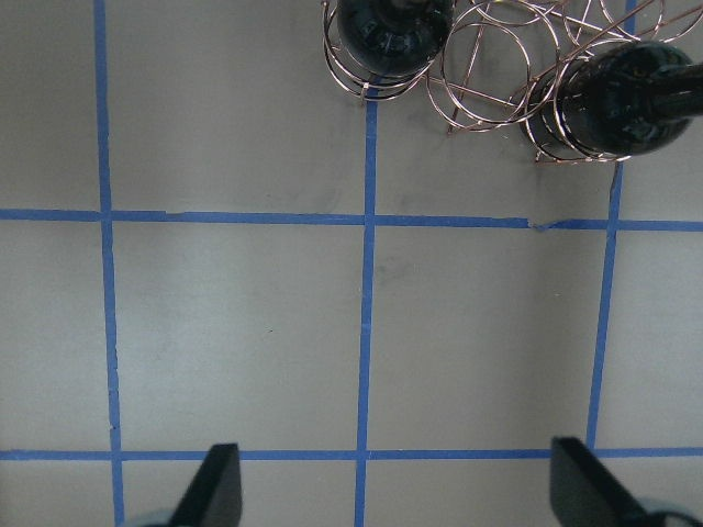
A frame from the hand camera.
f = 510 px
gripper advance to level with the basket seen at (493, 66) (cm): 32.4
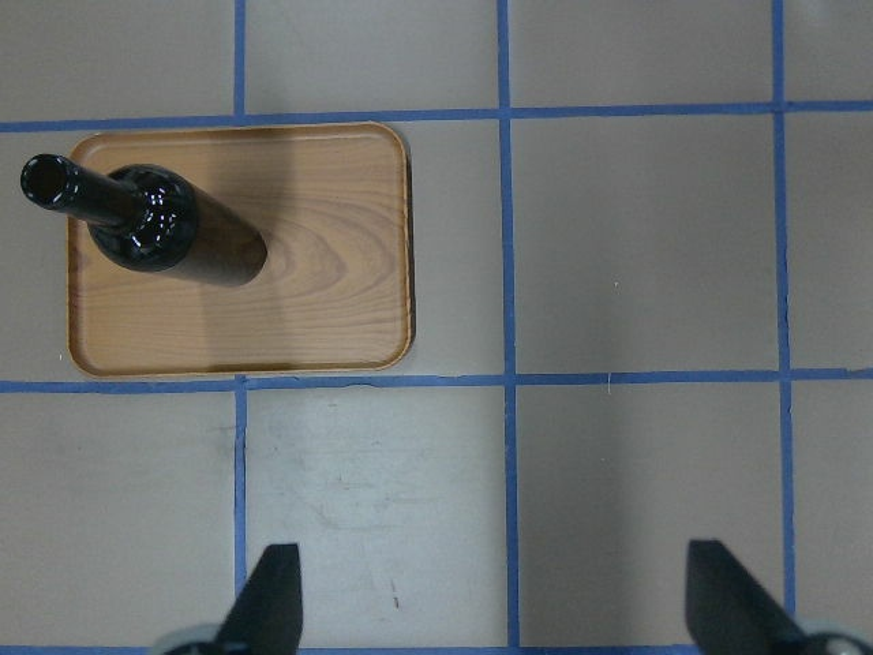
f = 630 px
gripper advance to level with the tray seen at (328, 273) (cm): 41.3
